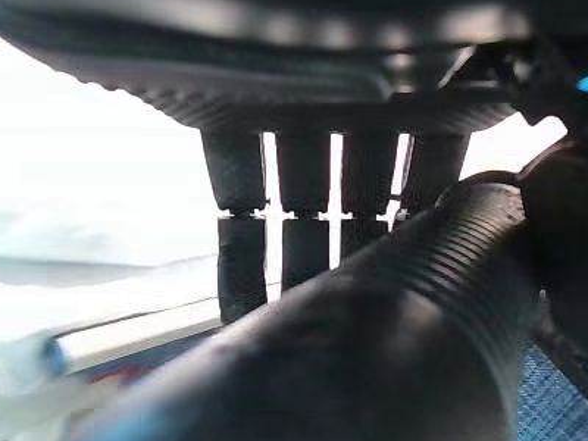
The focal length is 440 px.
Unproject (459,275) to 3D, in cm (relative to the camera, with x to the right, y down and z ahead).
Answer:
(2.3, 0.8, 5.9)

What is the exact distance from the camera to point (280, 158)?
0.376 ft

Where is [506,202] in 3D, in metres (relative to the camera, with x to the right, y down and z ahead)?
(0.040, -0.004, 0.082)

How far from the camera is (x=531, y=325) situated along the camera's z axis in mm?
69

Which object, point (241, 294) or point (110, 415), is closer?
point (110, 415)

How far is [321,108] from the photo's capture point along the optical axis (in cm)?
8.6

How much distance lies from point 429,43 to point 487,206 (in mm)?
35

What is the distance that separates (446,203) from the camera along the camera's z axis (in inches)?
3.27

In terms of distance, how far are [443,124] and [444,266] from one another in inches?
1.51

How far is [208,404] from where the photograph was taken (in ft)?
0.166

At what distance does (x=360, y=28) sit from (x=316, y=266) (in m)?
0.082

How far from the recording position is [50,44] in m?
0.060

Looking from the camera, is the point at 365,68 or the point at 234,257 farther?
the point at 234,257

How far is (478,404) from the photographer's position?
5.6 cm

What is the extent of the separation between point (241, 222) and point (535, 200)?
7.8 cm

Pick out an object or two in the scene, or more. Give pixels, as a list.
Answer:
- ribbed black push handle (344,400)

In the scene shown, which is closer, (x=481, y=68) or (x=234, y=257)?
(x=481, y=68)

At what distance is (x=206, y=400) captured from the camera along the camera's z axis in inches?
2.01
